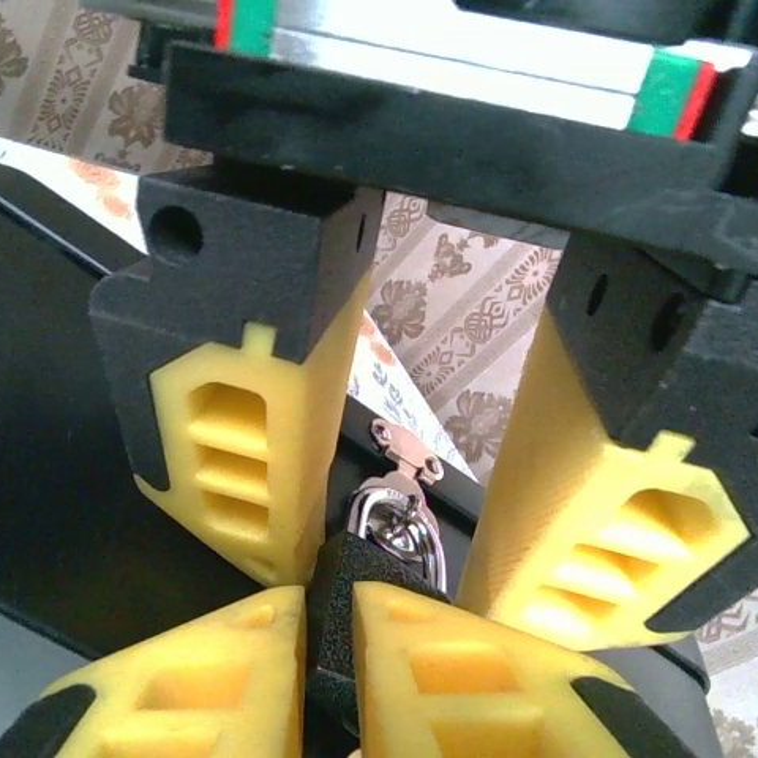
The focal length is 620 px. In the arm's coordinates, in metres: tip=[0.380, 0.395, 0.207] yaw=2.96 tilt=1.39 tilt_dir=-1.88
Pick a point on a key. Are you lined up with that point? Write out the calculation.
Key: at (330, 679)
Spot straight below the gripper: (329, 613)
Offset right in the picture: about 0.001 m
Offset up in the picture: about -0.010 m
Picture right, in the arm's axes = (cos(yaw), sin(yaw)) = (cos(2.96), sin(2.96)) = (-0.984, 0.181)
Picture up, in the arm's axes = (-sin(yaw), cos(yaw)) = (-0.181, -0.984)
Move = offset right * picture right + offset up * picture up = 0.001 * (-0.984, 0.181) + (-0.010) * (-0.181, -0.984) = (0.001, 0.010) m
Goal = tip + move = (0.380, 0.395) + (0.001, 0.010) = (0.381, 0.405) m
Length of the move = sqrt(0.001^2 + 0.010^2) = 0.010 m
Lined up (within 0.02 m)? 0.010 < 0.02, so yes
